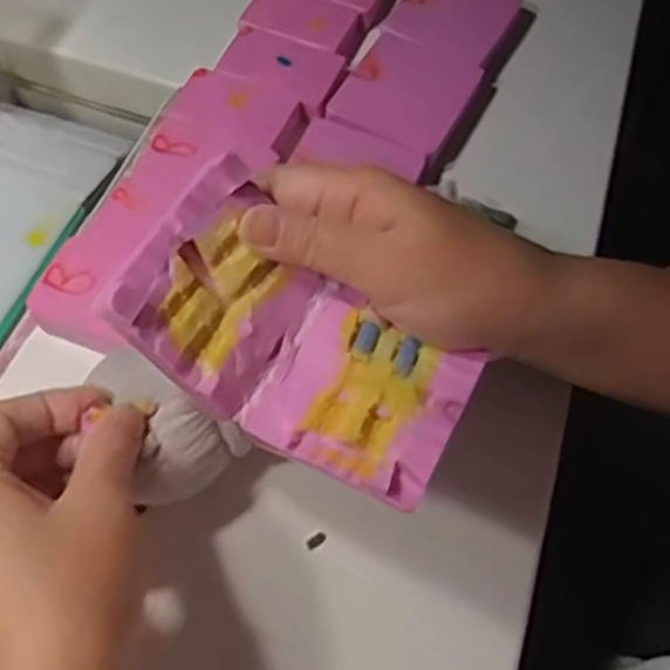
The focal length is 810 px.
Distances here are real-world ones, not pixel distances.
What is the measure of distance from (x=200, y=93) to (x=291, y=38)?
0.073m

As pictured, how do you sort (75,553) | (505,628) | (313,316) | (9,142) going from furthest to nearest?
(9,142) > (505,628) > (313,316) > (75,553)

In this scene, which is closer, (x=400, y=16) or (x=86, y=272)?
(x=86, y=272)

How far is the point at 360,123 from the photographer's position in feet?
1.476

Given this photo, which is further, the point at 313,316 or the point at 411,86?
the point at 411,86

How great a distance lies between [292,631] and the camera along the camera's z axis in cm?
35.2

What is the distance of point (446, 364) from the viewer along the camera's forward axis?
30.7 centimetres

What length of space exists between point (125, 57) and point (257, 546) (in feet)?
1.055

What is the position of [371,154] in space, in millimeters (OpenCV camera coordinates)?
(20, -102, 446)

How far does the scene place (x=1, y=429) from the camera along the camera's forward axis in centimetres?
28.2

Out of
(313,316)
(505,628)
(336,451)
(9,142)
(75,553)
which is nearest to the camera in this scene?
(75,553)

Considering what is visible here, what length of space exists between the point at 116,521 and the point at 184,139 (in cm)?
24.0

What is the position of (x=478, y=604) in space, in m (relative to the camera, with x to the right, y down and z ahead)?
(0.059, 0.110, 0.362)

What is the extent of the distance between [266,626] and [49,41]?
1.225 ft

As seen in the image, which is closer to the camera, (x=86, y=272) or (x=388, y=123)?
(x=86, y=272)

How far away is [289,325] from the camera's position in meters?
0.315

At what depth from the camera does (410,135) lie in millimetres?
447

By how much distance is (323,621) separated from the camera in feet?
1.166

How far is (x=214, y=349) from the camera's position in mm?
296

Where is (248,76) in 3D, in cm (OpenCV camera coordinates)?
(-5.1, -15.4, 46.2)

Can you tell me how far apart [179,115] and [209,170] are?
166mm

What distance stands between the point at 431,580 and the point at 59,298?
20.9cm

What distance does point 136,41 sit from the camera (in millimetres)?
518
